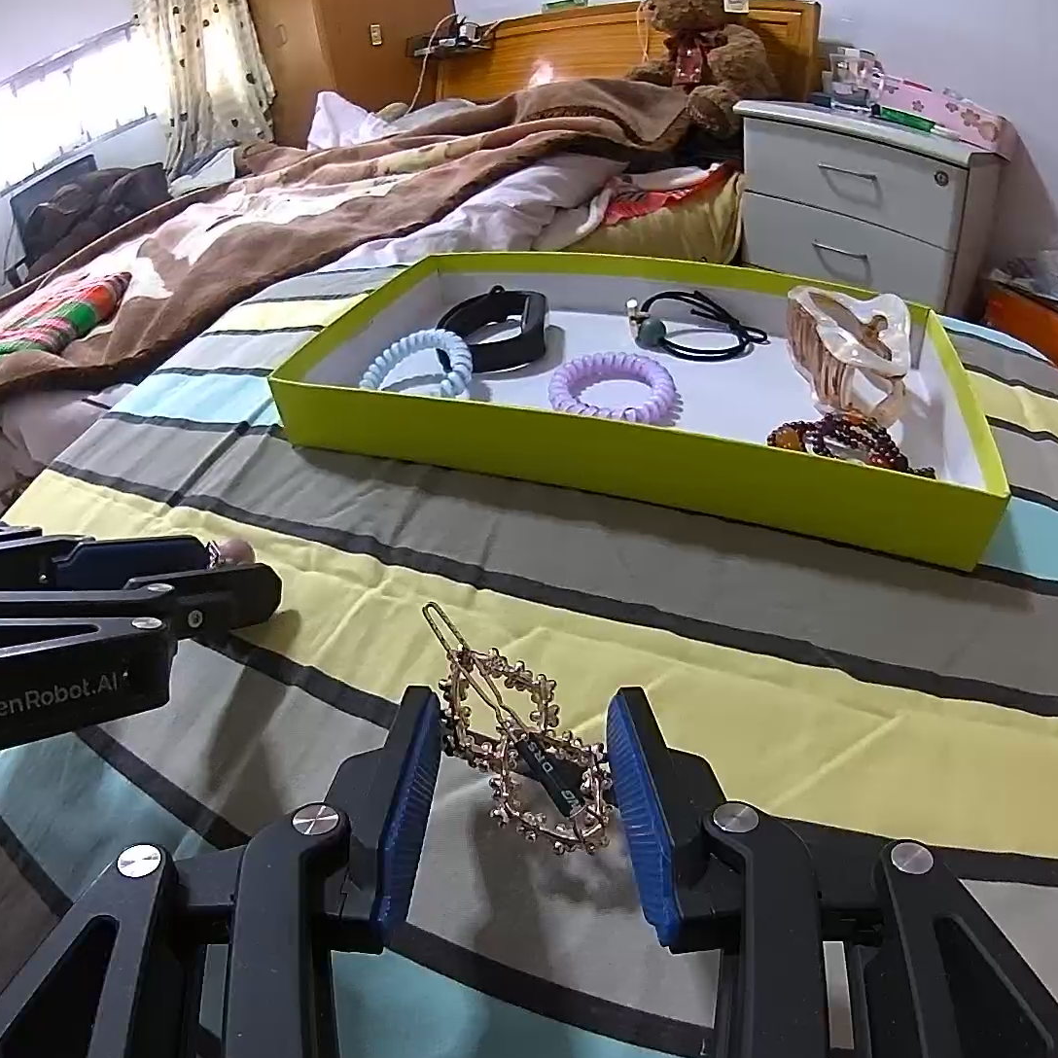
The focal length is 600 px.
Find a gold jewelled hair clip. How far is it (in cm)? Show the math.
Location: (523, 738)
Edges: (466, 762), (555, 694)
Size in pixels = sqrt((555 - 466)^2 + (762 - 694)^2) = 112 px
Real size ≈ 2.4 cm
Depth = focal length * real size / size in pixels = 600 * 2.4 / 112 = 12.9 cm
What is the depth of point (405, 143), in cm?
111.1
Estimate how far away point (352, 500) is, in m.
0.217
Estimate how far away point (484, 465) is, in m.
0.213
